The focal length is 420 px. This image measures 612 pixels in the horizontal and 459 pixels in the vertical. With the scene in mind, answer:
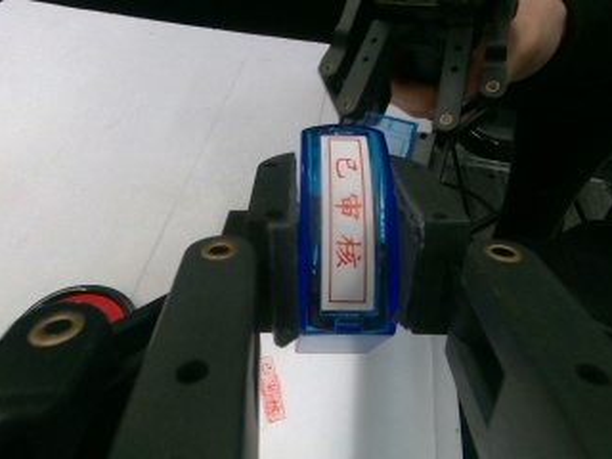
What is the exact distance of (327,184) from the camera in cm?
8.8

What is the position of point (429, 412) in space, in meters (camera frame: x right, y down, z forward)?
(0.068, 0.100, 0.226)

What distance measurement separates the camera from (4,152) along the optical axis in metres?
0.33

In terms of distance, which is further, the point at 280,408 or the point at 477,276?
the point at 280,408

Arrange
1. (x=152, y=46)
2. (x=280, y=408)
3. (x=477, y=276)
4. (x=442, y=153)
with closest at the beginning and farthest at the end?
(x=477, y=276)
(x=442, y=153)
(x=280, y=408)
(x=152, y=46)

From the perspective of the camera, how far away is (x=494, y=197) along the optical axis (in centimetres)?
129.2

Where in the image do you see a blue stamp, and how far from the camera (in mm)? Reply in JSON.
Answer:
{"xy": [349, 230], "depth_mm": 85}

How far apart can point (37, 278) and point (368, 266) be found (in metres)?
0.25

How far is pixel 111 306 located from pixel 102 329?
0.637ft

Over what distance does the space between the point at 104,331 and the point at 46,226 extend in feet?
0.88

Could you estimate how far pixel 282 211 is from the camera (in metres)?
0.09

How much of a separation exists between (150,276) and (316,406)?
0.13 m

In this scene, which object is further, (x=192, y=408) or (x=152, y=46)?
(x=152, y=46)

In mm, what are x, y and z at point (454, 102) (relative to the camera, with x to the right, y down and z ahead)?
(61, -52, 170)

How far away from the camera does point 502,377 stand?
0.07 m

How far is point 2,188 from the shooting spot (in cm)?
30.4

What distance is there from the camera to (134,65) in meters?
0.42

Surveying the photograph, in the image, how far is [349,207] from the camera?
8.7 cm
